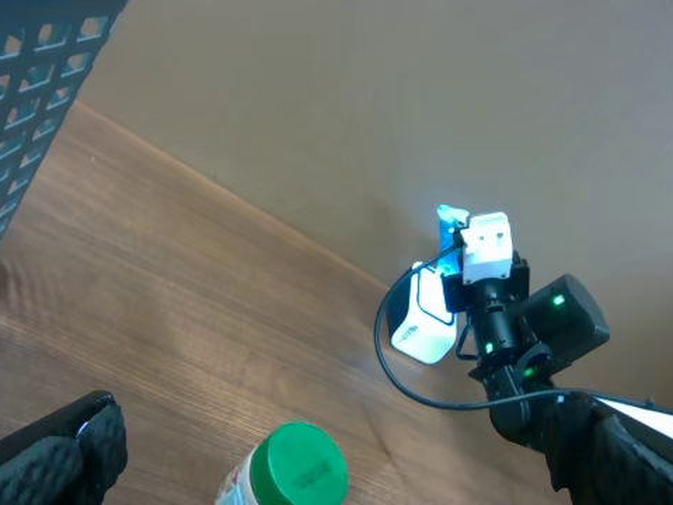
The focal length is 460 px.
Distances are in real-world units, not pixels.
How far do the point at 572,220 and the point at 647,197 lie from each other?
0.11 meters

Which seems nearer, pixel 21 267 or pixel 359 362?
pixel 21 267

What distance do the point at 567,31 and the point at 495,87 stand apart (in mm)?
102

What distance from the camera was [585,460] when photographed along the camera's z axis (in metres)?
0.08

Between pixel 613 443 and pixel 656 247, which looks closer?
pixel 613 443

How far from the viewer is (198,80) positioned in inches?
23.85

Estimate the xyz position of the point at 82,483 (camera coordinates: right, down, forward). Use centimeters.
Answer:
(-4.6, 4.2, 8.3)

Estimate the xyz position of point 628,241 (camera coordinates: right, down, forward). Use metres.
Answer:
(0.461, -0.017, 0.707)

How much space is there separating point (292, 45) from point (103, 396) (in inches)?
22.32

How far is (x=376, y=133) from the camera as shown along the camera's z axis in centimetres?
63.4

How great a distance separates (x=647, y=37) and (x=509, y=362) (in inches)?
17.48

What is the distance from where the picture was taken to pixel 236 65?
0.59m

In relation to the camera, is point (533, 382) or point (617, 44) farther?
point (617, 44)

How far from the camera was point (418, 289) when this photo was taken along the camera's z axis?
651mm

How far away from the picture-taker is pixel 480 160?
647mm

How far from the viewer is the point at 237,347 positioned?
470 mm

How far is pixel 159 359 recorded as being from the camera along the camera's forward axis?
405 millimetres

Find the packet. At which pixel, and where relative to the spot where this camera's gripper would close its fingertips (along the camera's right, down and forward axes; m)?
[452,220], offset (0.135, -0.071, 0.436)

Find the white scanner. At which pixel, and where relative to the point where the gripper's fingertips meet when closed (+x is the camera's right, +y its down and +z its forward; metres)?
(421, 319), offset (0.117, 0.058, 0.530)
